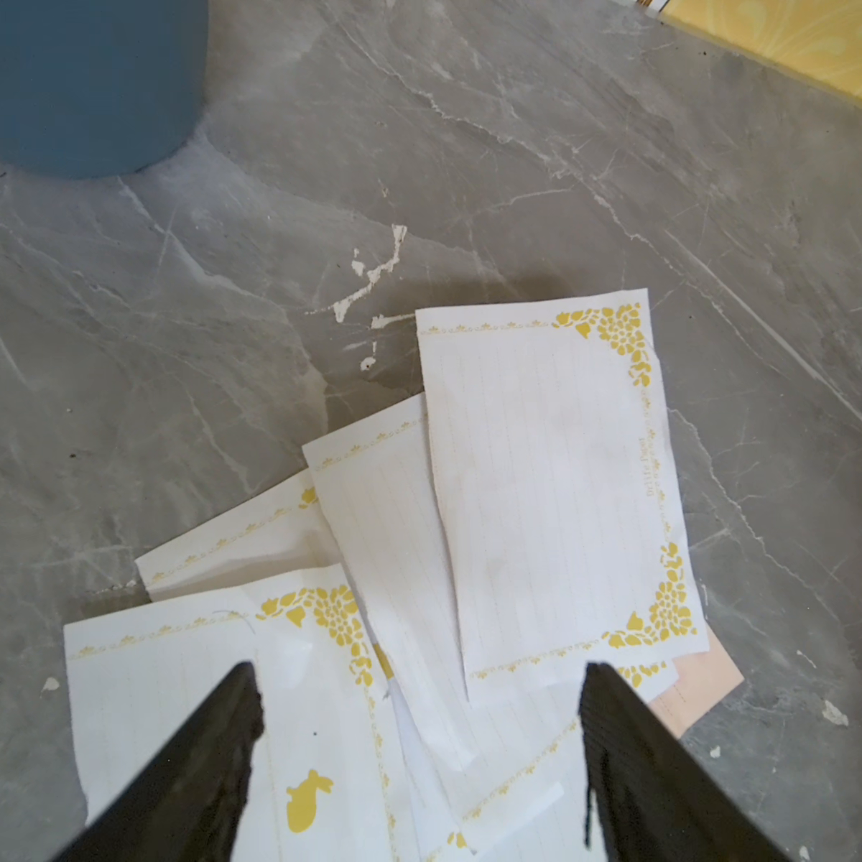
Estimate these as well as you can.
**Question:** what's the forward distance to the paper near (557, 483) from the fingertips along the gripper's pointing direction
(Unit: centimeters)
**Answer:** 10.6 centimeters

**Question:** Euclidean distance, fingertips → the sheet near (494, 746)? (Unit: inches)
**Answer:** 4.2 inches

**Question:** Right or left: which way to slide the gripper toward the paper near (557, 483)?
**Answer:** Right

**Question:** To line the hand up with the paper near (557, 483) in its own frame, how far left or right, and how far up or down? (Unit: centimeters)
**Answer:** Right 5.9 centimeters, down 2.6 centimeters

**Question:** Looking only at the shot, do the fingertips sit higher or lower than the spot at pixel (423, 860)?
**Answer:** Higher

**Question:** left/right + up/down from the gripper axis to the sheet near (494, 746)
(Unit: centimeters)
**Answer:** Right 2.9 centimeters, down 9.2 centimeters

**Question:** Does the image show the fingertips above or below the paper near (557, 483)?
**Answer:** Below

